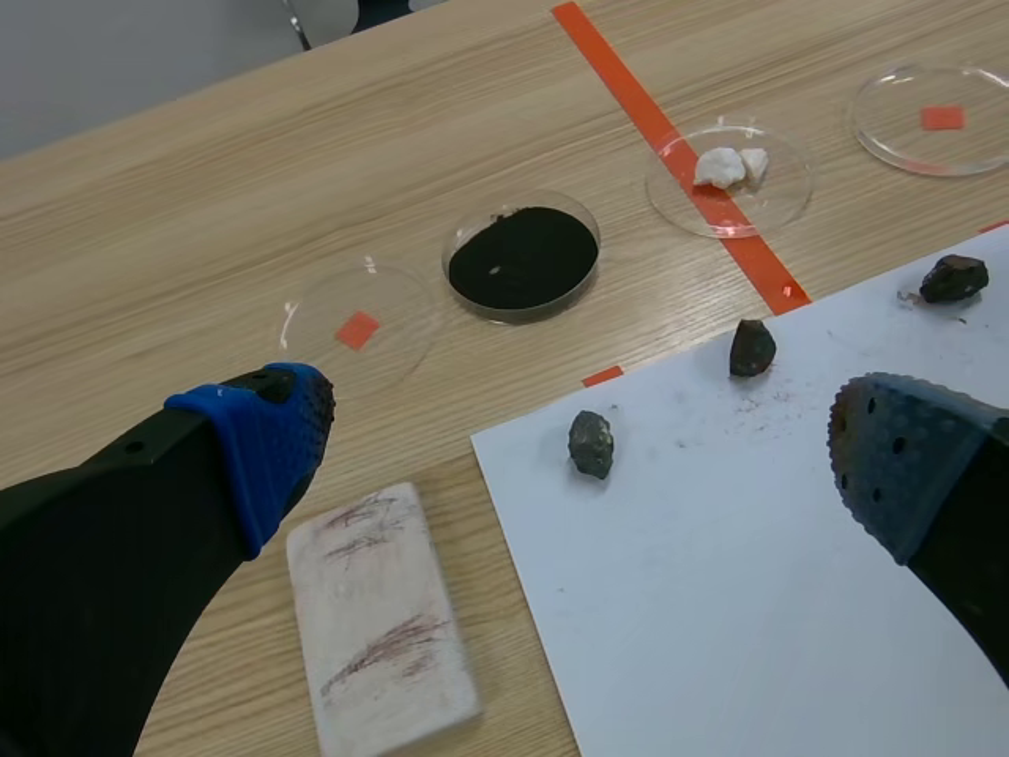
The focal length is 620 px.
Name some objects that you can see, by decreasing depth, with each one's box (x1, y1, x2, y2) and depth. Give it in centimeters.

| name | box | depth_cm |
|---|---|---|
| petri dish | [851, 63, 1009, 177] | 35.5 |
| petri dish | [443, 191, 601, 325] | 34.5 |
| black powder | [448, 207, 599, 311] | 34.4 |
| white stone | [739, 148, 769, 185] | 34.3 |
| white stone | [694, 147, 747, 189] | 34.2 |
| petri dish | [277, 255, 440, 399] | 34.2 |
| petri dish | [646, 120, 814, 238] | 34.0 |
| dark rock | [919, 254, 990, 303] | 27.9 |
| dark rock | [730, 320, 776, 377] | 27.9 |
| dark rock | [568, 410, 613, 479] | 26.5 |
| white paper sheet | [473, 227, 1009, 757] | 24.9 |
| white stone | [287, 484, 481, 757] | 23.8 |

